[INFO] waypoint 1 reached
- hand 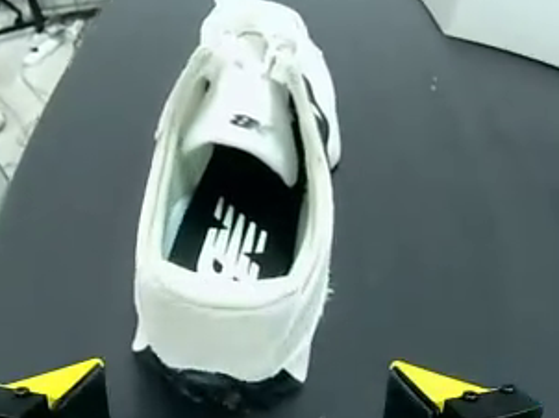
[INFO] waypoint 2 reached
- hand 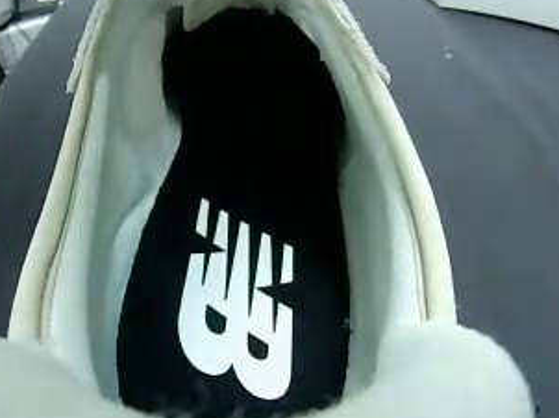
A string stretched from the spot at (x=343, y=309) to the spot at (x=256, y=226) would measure 3.5 centimetres.
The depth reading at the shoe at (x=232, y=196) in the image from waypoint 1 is 20.9 centimetres.
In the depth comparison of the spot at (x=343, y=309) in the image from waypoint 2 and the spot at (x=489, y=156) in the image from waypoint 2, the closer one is the spot at (x=343, y=309) in the image from waypoint 2.
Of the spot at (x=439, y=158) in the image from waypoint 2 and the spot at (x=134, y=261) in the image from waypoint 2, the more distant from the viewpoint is the spot at (x=439, y=158) in the image from waypoint 2.
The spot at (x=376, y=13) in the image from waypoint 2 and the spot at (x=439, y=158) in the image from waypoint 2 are 19.3 centimetres apart.
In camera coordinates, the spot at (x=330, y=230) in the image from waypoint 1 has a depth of 16.1 centimetres.
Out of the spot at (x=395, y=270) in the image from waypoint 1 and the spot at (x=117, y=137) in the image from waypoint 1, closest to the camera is the spot at (x=395, y=270) in the image from waypoint 1.
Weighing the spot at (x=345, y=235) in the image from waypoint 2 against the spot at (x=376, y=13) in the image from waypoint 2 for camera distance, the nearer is the spot at (x=345, y=235) in the image from waypoint 2.
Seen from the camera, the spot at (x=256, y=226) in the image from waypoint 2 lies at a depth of 11.5 centimetres.
